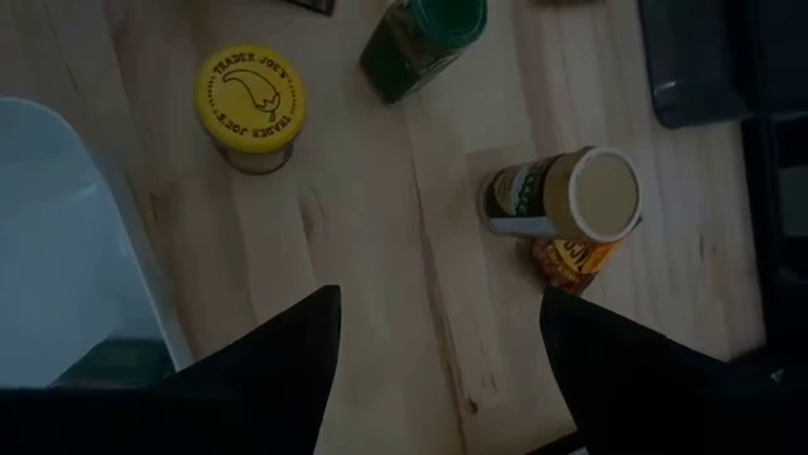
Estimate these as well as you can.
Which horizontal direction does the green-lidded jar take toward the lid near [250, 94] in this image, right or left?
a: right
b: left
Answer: b
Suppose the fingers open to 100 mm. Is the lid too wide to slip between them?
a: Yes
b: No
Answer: b
